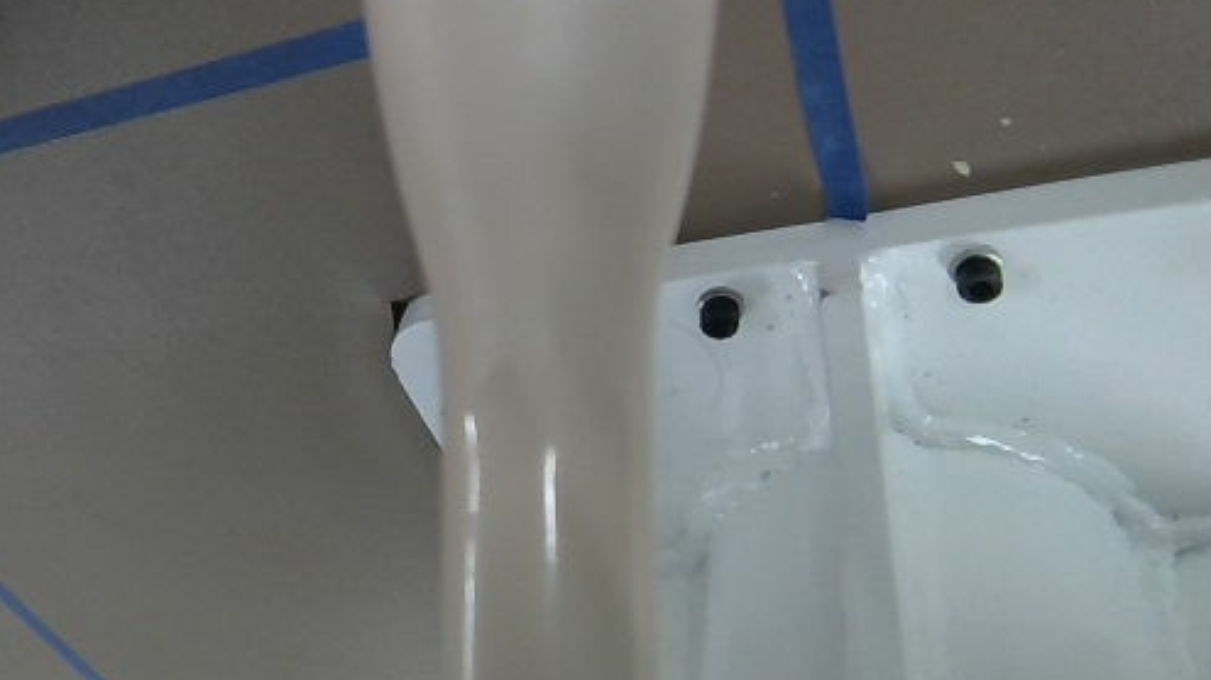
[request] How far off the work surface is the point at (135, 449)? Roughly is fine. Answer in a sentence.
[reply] Its height is 0 mm.
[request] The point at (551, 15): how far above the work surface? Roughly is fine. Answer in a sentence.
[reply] It's 104 mm up.
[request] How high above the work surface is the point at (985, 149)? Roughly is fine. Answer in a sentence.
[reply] It's 0 mm up.
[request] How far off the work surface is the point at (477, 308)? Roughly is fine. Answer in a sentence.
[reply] Its height is 135 mm.
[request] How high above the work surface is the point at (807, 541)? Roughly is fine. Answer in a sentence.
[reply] It's 41 mm up.
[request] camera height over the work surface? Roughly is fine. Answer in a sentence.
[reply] The camera is at 230 mm.
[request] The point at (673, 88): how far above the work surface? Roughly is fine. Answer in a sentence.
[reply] Its height is 102 mm.
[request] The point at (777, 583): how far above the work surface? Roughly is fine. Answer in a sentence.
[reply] Its height is 48 mm.
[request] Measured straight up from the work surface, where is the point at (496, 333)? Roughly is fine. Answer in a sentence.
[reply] Its height is 138 mm.
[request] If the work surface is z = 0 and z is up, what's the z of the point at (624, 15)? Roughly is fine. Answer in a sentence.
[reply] It's 99 mm up.
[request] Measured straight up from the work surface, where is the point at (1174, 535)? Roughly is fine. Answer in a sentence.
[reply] Its height is 16 mm.
